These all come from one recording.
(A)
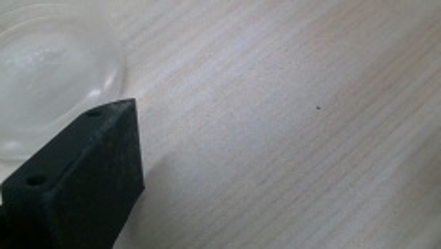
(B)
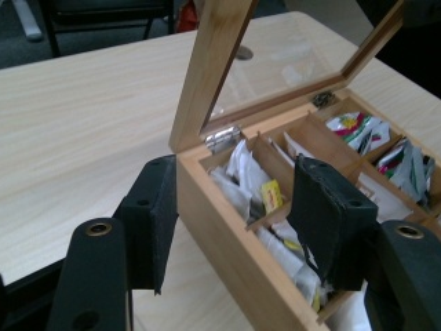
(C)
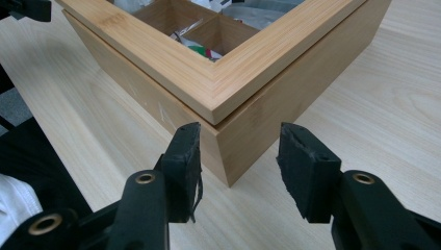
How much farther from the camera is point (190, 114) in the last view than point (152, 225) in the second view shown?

52 millimetres

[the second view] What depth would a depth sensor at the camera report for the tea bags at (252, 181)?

240 millimetres

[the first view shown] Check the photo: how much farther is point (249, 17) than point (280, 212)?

26 millimetres

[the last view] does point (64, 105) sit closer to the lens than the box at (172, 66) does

no

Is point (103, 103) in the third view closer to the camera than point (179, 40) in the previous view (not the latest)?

yes

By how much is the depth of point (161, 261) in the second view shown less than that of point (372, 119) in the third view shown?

112 millimetres

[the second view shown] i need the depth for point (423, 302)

51 millimetres

